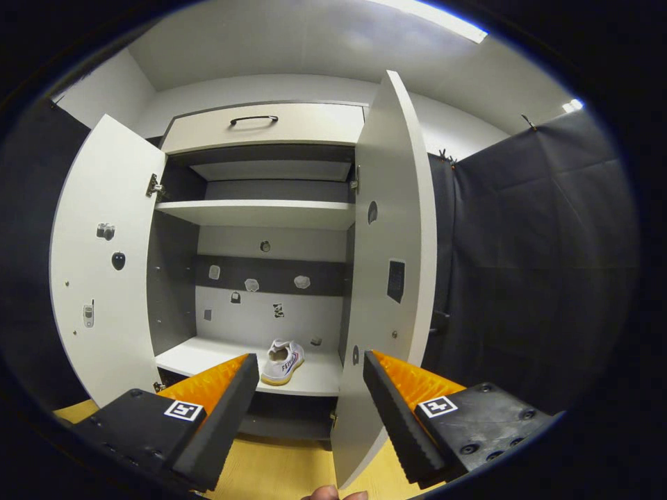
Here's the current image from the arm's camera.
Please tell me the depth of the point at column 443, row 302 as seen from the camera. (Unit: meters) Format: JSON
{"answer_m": 1.009}
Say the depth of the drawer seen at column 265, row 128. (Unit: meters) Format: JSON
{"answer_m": 0.424}
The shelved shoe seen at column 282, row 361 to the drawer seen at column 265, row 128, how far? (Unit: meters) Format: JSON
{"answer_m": 0.608}
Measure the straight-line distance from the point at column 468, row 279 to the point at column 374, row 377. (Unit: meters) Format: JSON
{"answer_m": 1.032}
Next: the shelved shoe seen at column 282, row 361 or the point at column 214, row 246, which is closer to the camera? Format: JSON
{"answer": "shelved shoe seen at column 282, row 361"}
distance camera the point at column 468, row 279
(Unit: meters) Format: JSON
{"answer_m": 0.928}
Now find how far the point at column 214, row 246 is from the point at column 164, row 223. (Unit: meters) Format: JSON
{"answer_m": 0.237}
